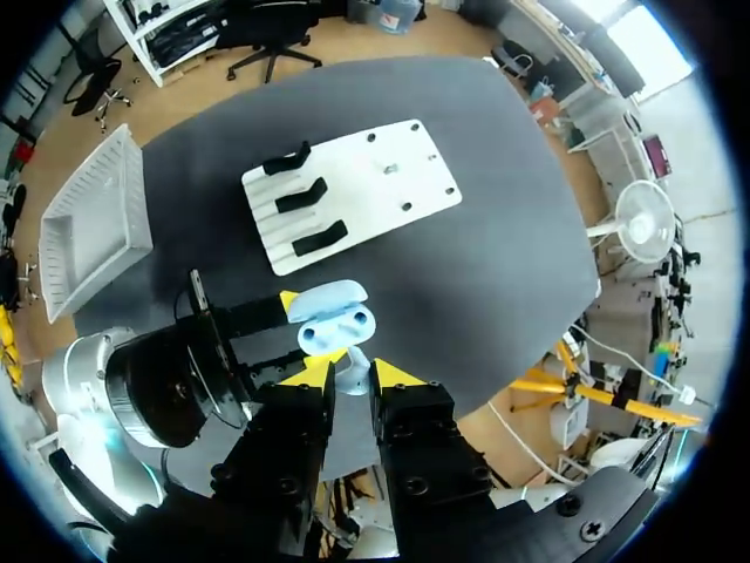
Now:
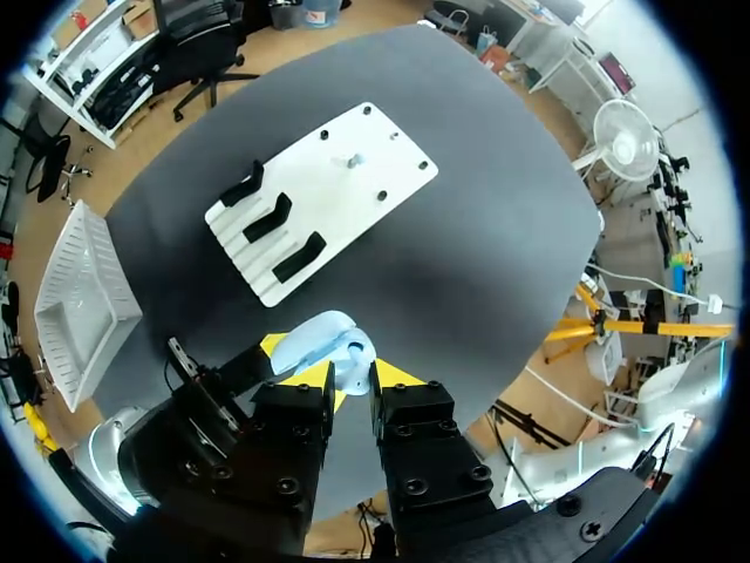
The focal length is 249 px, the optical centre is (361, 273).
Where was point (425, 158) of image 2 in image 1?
[453, 185]
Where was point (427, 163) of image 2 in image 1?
[453, 190]
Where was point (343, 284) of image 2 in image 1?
[353, 274]
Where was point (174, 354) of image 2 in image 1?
[192, 285]
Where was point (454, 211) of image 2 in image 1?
[465, 239]
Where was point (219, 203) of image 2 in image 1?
[260, 169]
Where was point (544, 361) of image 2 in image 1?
[509, 409]
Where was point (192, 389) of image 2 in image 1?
[200, 321]
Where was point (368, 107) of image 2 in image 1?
[417, 124]
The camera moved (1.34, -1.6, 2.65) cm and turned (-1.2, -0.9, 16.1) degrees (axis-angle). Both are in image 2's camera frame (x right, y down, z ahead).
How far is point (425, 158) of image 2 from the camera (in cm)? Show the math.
Same point in image 1: (453, 185)
Lens distortion: too large to triangulate
Depth ~ 32.4 cm
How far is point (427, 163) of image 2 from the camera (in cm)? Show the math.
Same point in image 1: (453, 190)
Lens distortion: too large to triangulate
Depth ~ 31.7 cm
